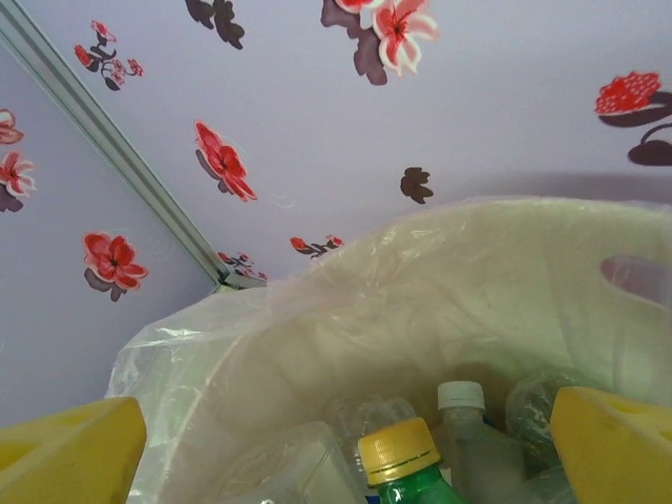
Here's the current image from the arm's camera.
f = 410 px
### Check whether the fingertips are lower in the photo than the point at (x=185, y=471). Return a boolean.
False.

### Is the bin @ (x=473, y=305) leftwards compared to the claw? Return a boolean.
False

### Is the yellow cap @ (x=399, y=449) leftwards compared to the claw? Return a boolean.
False

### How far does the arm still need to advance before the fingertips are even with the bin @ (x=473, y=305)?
151 millimeters.

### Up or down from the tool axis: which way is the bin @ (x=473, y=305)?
Down.

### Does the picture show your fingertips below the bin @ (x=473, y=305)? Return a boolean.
True.

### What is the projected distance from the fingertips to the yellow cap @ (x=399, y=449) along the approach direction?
40 millimeters.

